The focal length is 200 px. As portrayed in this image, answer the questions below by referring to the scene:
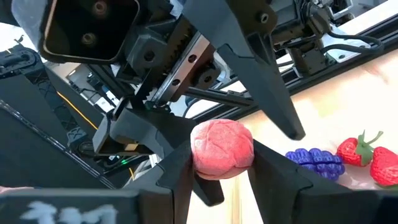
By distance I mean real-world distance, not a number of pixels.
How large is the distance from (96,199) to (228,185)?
1.009ft

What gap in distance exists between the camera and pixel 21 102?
1.788m

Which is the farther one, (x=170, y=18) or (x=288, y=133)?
(x=170, y=18)

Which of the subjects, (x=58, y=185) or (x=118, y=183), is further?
(x=118, y=183)

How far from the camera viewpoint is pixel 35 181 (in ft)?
5.657

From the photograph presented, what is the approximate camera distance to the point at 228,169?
3.39 inches

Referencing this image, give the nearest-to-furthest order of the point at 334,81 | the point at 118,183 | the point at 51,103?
the point at 334,81, the point at 51,103, the point at 118,183

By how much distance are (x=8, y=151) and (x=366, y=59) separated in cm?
232.1

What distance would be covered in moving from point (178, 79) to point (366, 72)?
33.7 cm

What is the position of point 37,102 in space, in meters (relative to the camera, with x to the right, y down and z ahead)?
(-1.529, -0.097, 1.875)

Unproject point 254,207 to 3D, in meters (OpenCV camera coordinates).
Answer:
(0.072, 0.125, 0.264)

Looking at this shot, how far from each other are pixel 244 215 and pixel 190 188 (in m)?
0.213

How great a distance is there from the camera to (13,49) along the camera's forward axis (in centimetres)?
49.2

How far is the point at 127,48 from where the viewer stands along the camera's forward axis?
12.5 centimetres

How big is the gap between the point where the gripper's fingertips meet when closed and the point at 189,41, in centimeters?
6.9

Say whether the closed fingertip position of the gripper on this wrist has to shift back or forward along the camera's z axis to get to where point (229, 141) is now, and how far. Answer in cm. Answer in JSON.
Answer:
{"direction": "back", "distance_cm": 2.3}

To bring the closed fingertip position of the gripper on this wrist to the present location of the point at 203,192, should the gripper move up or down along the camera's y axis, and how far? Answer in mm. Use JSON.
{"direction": "down", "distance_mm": 23}

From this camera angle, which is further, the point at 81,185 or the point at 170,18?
the point at 81,185

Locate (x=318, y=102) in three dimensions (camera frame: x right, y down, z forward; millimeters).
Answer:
(200, -17, 336)

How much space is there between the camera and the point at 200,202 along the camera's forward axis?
1.074 feet

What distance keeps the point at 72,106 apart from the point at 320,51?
229.1cm

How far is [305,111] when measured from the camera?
1.118 ft

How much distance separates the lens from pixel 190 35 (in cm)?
12.6

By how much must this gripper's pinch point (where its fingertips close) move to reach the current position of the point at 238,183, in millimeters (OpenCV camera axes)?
(49, 90, 200)

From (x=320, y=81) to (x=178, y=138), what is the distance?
345mm

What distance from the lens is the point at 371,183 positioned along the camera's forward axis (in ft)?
0.672

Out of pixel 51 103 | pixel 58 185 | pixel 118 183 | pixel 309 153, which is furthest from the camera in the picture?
pixel 118 183
